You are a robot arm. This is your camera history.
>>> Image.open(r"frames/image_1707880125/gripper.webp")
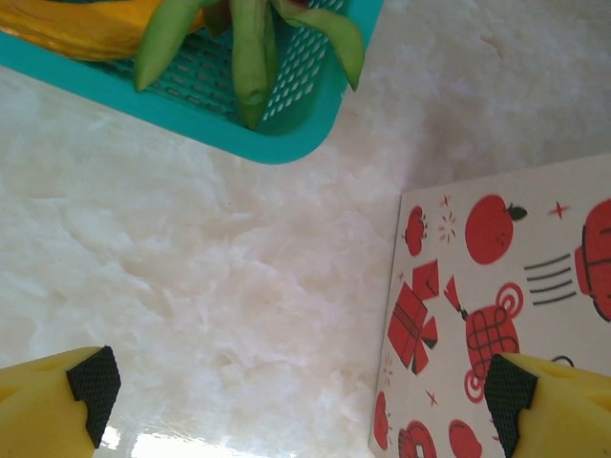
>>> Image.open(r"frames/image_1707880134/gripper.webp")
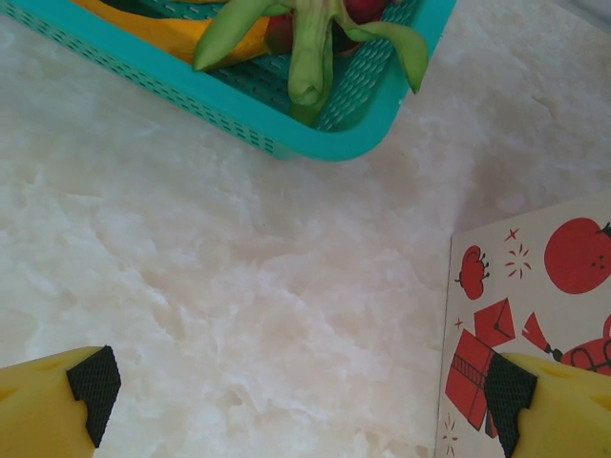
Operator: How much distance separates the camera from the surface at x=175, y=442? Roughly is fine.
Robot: 23 cm
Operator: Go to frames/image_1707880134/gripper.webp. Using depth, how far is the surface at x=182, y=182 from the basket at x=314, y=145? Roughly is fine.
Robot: 13 cm
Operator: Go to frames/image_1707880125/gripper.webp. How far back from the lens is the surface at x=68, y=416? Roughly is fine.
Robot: 8 cm
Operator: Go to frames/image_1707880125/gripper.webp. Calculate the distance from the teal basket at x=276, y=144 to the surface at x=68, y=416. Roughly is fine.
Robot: 14 cm
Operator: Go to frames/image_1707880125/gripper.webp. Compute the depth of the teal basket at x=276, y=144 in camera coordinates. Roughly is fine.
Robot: 18 cm
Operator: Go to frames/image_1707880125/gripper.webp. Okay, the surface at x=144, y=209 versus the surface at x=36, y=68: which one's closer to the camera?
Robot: the surface at x=36, y=68
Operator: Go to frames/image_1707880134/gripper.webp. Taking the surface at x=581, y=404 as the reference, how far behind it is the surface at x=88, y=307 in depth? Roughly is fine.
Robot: 17 cm
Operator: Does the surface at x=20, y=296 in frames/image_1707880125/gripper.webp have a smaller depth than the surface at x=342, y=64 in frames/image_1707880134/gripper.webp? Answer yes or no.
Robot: yes
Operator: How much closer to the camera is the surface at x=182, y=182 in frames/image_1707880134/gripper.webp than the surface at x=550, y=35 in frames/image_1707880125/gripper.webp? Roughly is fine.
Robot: 9 cm
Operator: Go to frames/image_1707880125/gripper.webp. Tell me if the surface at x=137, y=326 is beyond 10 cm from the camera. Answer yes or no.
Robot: yes
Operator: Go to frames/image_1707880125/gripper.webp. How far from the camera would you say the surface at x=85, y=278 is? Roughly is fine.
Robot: 26 cm
